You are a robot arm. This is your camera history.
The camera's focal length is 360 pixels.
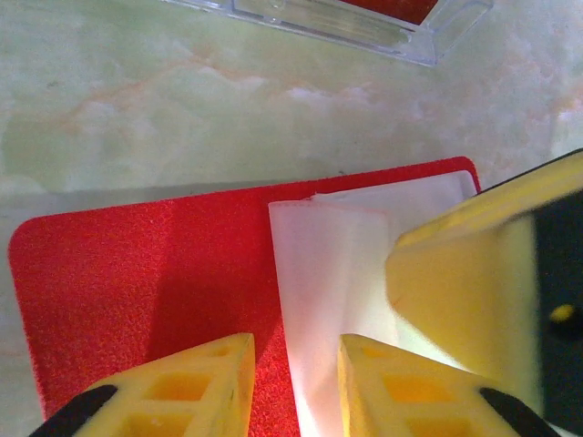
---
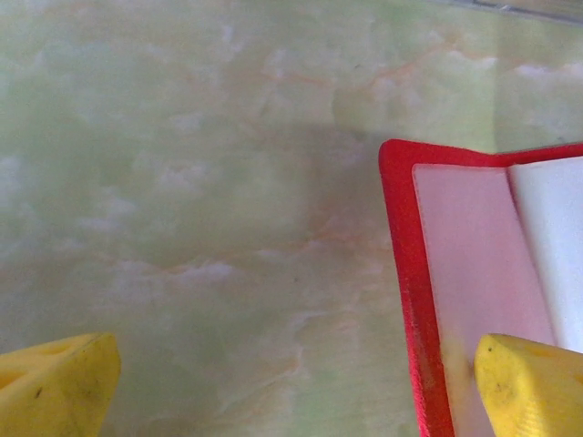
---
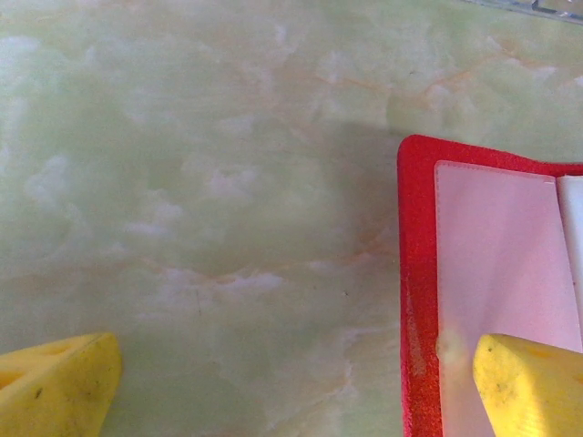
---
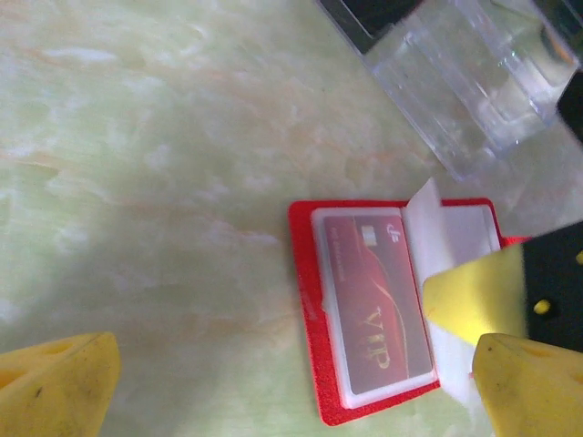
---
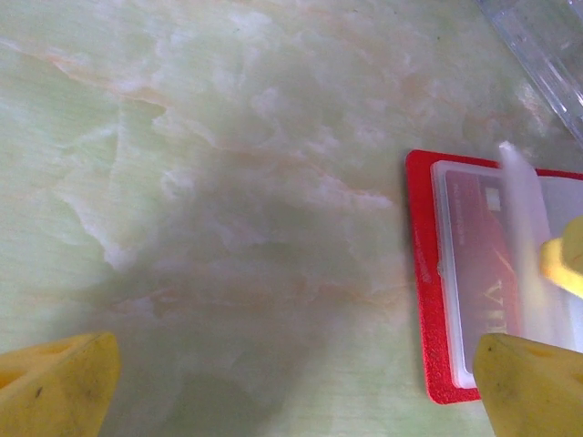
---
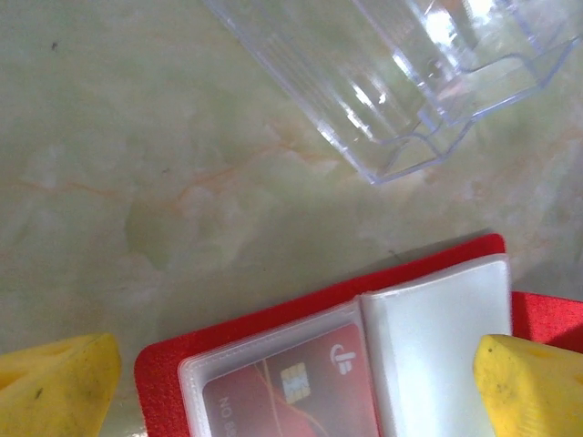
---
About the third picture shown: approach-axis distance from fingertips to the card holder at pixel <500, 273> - 3 centimeters.
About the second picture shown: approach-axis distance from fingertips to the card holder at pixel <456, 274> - 3 centimeters.
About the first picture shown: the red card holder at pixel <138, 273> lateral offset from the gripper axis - Left 4 centimeters.
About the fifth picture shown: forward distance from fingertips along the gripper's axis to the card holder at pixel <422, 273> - 5 centimeters.
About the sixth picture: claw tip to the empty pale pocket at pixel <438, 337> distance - 6 centimeters.
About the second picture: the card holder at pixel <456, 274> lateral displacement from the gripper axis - Right 6 centimeters.
